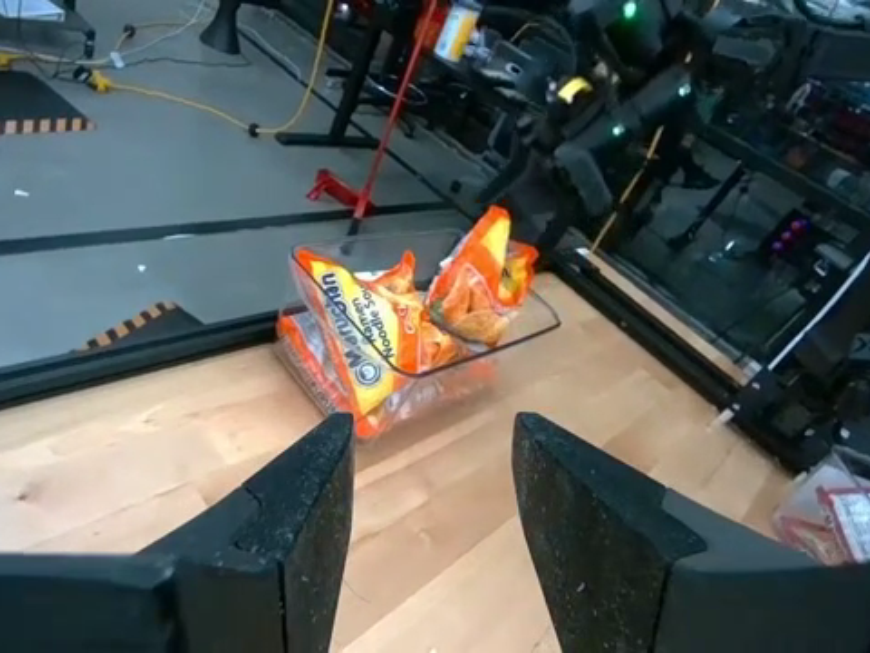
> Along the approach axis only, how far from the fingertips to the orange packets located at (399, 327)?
Estimated 0.341 m.
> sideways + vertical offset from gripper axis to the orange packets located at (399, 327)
Move the gripper 0.006 m right and 0.099 m down.
